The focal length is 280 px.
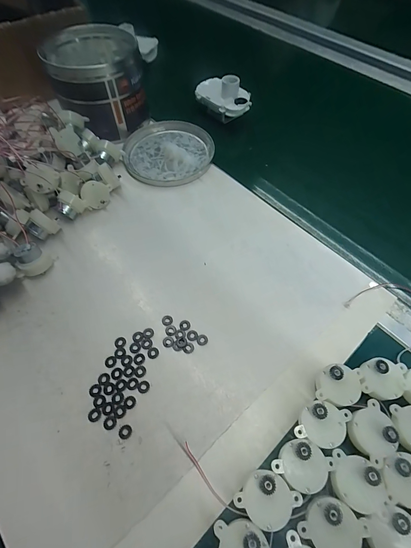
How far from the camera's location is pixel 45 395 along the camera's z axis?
0.788 ft

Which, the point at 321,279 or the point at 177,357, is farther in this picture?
the point at 321,279

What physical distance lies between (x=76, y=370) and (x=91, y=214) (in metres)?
0.192

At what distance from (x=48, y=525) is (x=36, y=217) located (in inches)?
11.01

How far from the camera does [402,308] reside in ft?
0.929

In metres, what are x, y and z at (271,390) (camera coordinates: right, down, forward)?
(0.058, 0.103, 0.244)

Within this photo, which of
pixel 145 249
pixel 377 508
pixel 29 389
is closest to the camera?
pixel 377 508

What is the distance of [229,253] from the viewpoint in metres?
0.321

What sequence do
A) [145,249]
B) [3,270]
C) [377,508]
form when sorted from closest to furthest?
[377,508], [3,270], [145,249]

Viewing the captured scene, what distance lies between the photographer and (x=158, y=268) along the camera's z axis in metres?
0.314

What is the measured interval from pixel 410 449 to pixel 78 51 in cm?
60.4

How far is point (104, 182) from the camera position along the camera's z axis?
34.4 cm

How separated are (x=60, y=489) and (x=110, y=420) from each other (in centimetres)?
5.4

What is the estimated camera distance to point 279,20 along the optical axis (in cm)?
67.7

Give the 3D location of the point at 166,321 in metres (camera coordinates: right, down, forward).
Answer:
(-0.039, 0.048, 0.276)

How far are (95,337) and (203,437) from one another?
5.27 inches

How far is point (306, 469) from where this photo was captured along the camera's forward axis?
0.643 feet

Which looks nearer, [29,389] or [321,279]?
[29,389]

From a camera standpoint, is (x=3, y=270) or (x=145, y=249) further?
(x=145, y=249)

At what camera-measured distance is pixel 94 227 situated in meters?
0.343

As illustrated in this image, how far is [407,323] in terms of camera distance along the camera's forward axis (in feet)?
0.905

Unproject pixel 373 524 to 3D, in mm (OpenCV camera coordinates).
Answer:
(109, 163, 179)

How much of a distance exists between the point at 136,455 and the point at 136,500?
0.093 feet
